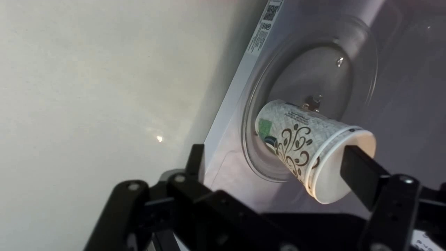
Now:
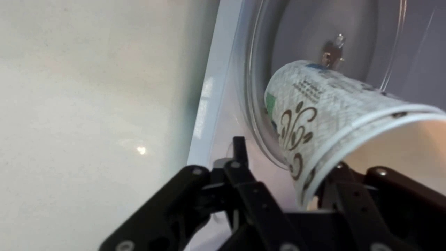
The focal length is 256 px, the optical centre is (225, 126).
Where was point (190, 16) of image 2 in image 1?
[219, 64]
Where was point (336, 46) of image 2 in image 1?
[315, 101]
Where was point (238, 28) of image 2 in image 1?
[246, 82]
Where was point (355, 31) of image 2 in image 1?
[332, 91]
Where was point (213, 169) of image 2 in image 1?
on the gripper
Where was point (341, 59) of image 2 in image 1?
[317, 110]
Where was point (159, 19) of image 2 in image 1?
[199, 64]
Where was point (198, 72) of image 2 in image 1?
[216, 99]
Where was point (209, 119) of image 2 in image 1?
[216, 132]
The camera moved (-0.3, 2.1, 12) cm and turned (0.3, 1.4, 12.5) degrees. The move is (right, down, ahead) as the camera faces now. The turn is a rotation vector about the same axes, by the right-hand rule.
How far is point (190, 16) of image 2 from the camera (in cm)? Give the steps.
Match in image 1: (219, 64)
Lens distortion: small
Corrected for the turn = (219, 64) rotated by (-0.3, -1.4, -12.5) degrees = (200, 69)
Disparity in y = 69 - 16 = 53 px
Pixels from centre = 69 - 126 = -57 px
Depth = (focal length * move down - pixels from centre * move ahead) / disparity = (256 * 2.1 - (-57) * 12) / 53 = (537.6 - (-684)) / 53 = 1221.6 / 53 = 23.0 cm
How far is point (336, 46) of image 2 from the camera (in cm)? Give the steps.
Match in image 1: (315, 101)
Lens distortion: small
Corrected for the turn = (315, 101) rotated by (-0.3, -1.4, -12.5) degrees = (301, 84)
Disparity in y = 84 - 46 = 38 px
Pixels from centre = 84 - 126 = -42 px
Depth = (focal length * move down - pixels from centre * move ahead) / disparity = (256 * 2.1 - (-42) * 12) / 38 = (537.6 - (-504)) / 38 = 1041.6 / 38 = 27.4 cm
